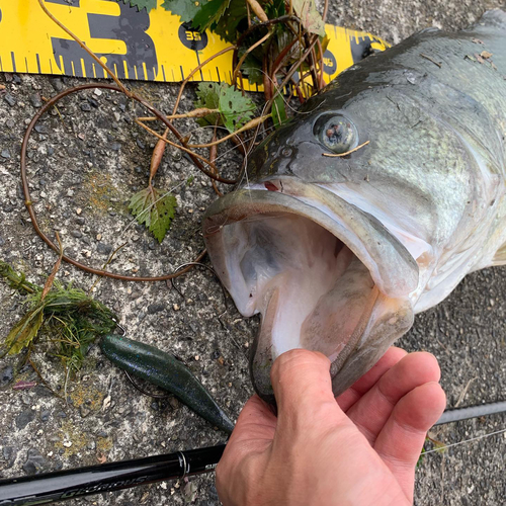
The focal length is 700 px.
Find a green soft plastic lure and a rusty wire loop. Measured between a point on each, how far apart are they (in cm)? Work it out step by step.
Green soft plastic lure: at (165, 375), depth ~ 28.6 cm
Rusty wire loop: at (30, 202), depth ~ 27.7 cm
Difference across the image ~ 8.8 cm
Depth difference = 28.6 - 27.7 = 0.9 cm
Straight-line distance = sqrt(difference across the image**2 + depth difference**2) = sqrt(8.8**2 + 0.9**2) = 8.8 cm
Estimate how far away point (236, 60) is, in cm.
33.0
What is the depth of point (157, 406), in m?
0.293
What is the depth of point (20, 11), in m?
0.286
